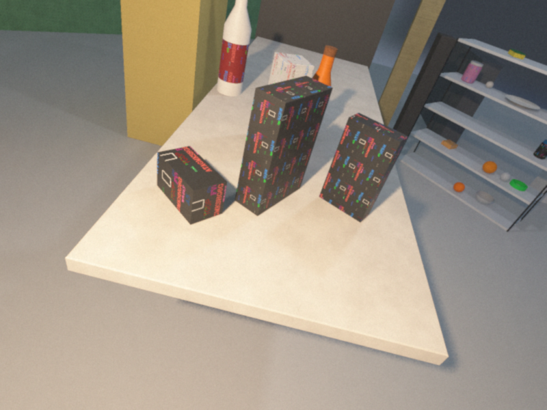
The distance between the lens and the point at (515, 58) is 6.4ft.
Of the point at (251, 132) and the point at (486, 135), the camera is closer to the point at (251, 132).
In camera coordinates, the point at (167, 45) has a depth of 5.6ft.
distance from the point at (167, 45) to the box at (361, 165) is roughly 4.8ft
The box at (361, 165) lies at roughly 2.1ft from the camera.
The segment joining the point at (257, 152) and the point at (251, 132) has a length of 0.1ft.
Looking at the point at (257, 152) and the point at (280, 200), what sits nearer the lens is the point at (257, 152).
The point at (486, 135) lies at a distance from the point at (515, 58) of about 1.5ft.
